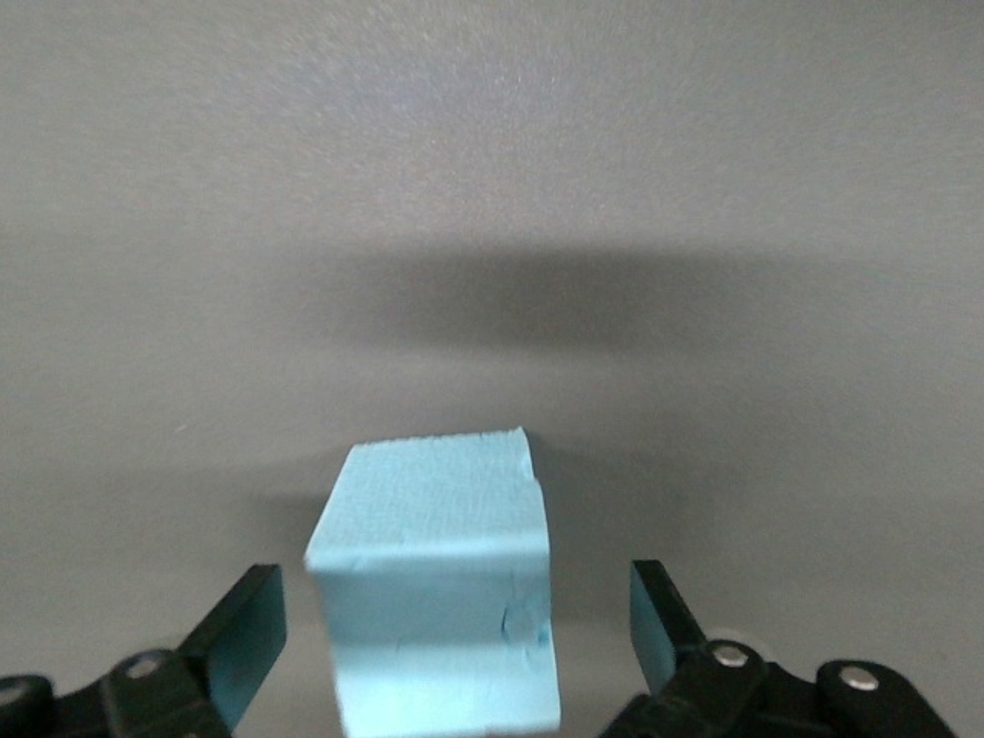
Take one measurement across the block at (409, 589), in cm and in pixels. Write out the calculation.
True size ≈ 5.1 cm
Endpoints: (321, 597), (548, 578)
Size in pixels = sqrt((548 - 321)^2 + (597 - 578)^2) = 228 px
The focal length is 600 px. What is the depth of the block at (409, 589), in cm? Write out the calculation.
Depth = focal length * true size / size in pixels = 600 * 5.1 / 228 = 13.4 cm
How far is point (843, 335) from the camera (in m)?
0.18
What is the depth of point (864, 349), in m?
0.18
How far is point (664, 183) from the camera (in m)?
0.16
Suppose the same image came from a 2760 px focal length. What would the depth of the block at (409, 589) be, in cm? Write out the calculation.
Depth = focal length * true size / size in pixels = 2760 * 5.1 / 228 = 61.7 cm
